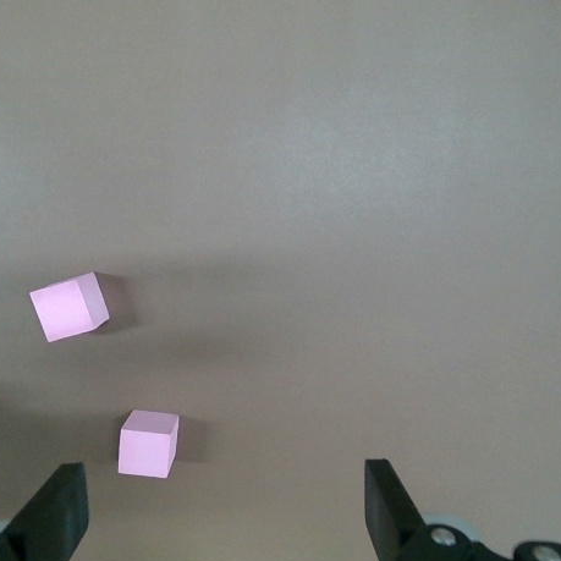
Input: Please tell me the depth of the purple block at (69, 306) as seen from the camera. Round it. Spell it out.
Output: fifty-five centimetres
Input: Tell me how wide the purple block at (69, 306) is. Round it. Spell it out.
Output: eight centimetres
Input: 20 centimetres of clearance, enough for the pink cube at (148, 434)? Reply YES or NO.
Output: YES
